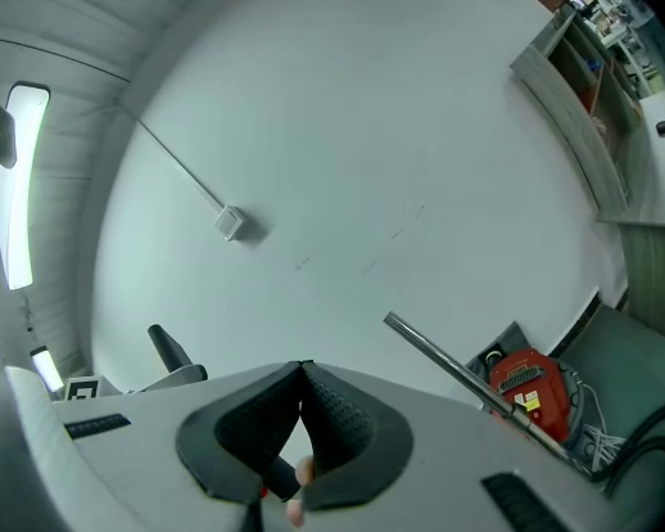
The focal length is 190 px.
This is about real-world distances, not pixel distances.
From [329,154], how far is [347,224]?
21.4 cm

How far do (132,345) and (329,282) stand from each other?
1403 mm

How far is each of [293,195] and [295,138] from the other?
0.184 meters

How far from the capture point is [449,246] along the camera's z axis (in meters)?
0.546

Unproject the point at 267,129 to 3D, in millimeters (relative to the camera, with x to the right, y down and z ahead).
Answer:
(-197, -444, 521)

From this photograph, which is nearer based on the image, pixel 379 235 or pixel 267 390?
pixel 267 390

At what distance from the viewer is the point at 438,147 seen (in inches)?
19.28

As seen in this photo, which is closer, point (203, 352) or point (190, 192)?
point (190, 192)

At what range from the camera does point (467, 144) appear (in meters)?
0.475

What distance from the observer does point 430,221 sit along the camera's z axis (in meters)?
0.540

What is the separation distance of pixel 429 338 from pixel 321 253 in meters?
0.455

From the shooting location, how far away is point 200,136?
0.538 metres

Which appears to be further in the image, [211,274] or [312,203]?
[211,274]

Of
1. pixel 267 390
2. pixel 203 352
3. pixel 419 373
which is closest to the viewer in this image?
pixel 267 390

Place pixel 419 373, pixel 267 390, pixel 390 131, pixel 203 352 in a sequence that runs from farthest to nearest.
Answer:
pixel 203 352 > pixel 419 373 > pixel 390 131 > pixel 267 390

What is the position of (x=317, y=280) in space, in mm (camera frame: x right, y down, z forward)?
(-46, 47, 609)

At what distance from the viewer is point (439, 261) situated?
0.559 metres

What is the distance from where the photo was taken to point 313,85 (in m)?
0.478

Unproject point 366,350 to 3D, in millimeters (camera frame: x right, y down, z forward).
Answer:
(121, 286, 639)

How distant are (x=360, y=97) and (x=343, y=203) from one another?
341 mm

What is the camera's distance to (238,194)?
1.883 ft

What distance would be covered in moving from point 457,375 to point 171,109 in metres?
1.320

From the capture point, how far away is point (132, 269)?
0.699m
